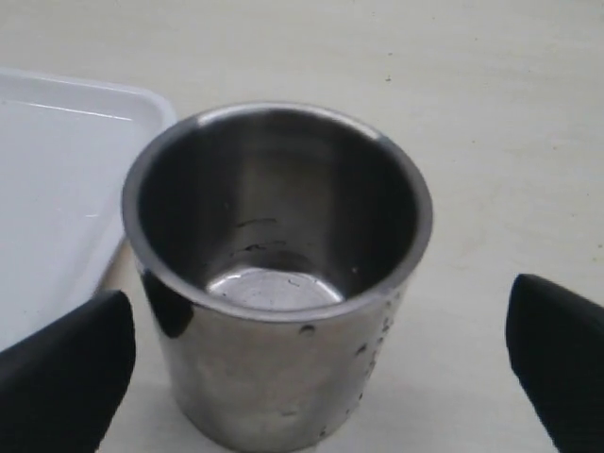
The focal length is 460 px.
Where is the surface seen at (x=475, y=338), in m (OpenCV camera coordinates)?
(0.066, 0.049, 0.178)

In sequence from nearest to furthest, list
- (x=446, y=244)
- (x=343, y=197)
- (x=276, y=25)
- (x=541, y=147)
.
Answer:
(x=343, y=197), (x=446, y=244), (x=541, y=147), (x=276, y=25)

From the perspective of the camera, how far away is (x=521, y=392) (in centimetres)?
16.5

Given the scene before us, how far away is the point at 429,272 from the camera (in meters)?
0.197

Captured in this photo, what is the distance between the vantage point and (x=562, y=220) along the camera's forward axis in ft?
0.740

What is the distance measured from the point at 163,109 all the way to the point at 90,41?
0.311 feet

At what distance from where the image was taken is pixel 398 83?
29.6 cm

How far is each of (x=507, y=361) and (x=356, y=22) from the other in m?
0.264

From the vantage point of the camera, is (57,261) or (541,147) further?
(541,147)

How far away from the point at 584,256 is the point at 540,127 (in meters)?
0.096

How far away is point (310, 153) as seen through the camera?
146mm

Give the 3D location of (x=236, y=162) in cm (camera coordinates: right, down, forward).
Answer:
(-2.1, -1.5, 14.7)

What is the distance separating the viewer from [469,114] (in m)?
0.281

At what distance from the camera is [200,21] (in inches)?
12.77

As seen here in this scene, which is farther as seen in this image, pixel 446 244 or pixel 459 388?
pixel 446 244

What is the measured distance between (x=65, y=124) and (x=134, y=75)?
0.055 metres

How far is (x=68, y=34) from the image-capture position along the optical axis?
0.295 m

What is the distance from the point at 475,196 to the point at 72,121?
206 millimetres

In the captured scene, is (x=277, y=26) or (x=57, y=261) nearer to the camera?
(x=57, y=261)

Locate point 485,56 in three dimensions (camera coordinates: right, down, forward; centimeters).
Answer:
(13.0, -10.8, 33.0)

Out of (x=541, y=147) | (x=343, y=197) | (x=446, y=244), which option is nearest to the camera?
(x=343, y=197)

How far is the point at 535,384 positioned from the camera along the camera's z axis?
0.312 feet

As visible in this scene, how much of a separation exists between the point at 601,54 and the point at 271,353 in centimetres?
37.0
